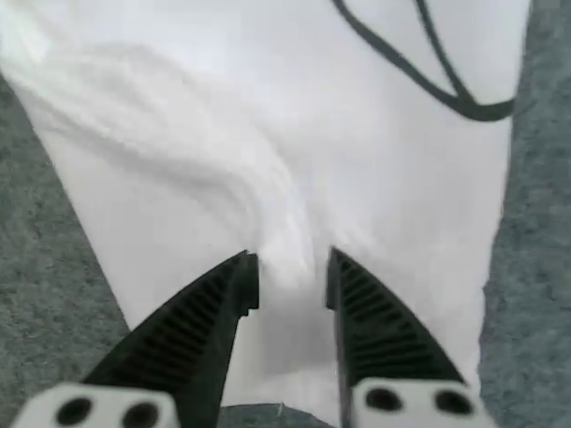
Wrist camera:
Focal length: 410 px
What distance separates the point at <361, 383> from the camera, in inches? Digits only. 3.2
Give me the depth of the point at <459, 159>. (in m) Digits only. 0.134
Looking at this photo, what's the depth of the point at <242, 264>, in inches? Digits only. 4.8
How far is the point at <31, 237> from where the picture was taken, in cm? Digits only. 15.0
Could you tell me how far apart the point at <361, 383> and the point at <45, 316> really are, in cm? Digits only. 14.2
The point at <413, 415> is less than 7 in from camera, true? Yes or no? yes
